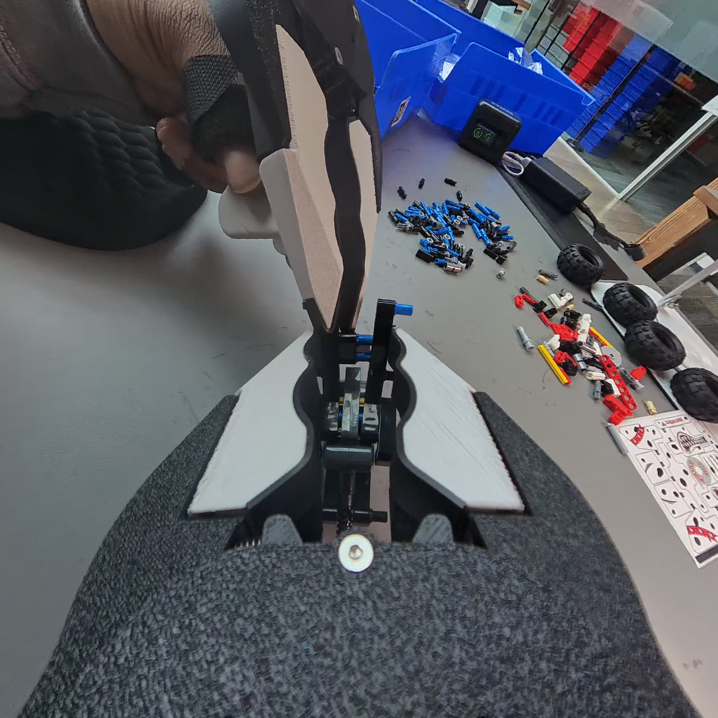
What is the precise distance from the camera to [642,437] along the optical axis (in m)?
0.265

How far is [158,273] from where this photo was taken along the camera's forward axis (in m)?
0.194

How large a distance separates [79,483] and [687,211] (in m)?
2.839

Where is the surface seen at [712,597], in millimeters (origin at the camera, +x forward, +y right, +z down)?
(205, 241, 162)

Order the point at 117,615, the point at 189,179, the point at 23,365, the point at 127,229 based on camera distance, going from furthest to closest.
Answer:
the point at 189,179 > the point at 127,229 > the point at 23,365 > the point at 117,615

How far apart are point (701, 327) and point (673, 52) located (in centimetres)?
284.0

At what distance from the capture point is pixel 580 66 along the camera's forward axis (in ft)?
12.053

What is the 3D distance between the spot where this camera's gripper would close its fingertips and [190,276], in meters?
0.129

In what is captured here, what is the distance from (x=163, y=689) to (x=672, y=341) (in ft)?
1.495

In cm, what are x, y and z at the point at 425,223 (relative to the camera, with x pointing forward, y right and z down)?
(32.5, 7.1, -14.6)

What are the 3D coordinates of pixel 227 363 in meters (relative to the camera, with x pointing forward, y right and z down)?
(0.179, -0.078, 0.003)

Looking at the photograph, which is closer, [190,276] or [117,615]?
[117,615]

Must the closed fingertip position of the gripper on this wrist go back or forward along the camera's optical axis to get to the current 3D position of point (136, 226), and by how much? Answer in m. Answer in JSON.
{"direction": "forward", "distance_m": 0.040}

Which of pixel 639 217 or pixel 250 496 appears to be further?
pixel 639 217

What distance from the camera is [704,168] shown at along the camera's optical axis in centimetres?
408.7

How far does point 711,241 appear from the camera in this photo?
1.234 m

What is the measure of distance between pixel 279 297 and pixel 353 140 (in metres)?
0.111

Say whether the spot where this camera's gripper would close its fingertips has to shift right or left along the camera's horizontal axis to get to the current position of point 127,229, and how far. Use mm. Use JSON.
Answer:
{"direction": "left", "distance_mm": 146}

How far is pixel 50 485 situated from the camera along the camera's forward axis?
0.127 metres

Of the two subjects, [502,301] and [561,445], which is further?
[502,301]

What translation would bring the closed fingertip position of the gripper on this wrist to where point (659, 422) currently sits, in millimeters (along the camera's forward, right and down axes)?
(130, 283, 74)

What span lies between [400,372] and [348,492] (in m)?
0.075

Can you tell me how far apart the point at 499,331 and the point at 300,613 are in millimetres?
279

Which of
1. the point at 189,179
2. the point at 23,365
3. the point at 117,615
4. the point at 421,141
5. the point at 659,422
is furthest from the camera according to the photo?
the point at 421,141

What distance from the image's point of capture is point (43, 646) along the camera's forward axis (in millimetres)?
105

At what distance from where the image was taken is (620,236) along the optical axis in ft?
8.429

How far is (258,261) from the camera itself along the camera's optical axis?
0.744 feet
